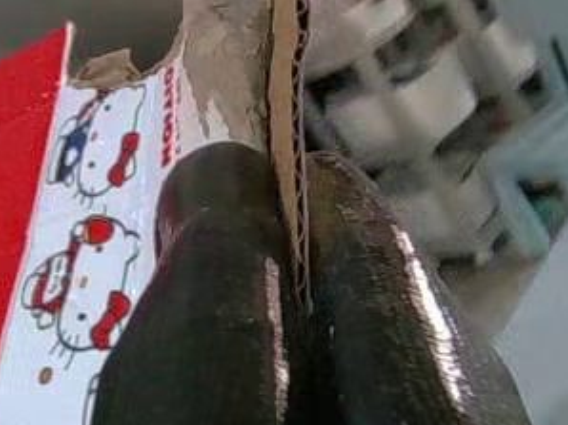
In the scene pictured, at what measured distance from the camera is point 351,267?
0.233 ft

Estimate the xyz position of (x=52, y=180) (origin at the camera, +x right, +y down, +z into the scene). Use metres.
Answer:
(-0.052, -0.007, 0.172)

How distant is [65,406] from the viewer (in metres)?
0.149

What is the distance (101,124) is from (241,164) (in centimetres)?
9.1

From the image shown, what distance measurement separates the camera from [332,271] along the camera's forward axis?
72mm

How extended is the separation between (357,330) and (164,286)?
0.016m

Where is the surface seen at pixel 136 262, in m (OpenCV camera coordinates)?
(-0.028, 0.009, 0.147)

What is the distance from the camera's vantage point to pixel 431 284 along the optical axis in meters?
0.071

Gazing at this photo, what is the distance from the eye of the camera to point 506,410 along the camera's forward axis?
66mm

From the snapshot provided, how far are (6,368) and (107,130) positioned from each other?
0.176 feet

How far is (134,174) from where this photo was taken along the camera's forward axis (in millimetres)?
157

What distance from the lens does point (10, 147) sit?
0.184 metres

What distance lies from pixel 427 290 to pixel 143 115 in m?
0.105

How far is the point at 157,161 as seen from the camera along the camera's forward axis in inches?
6.04

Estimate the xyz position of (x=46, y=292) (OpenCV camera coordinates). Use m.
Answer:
(-0.049, 0.016, 0.159)

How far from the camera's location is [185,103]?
0.126m
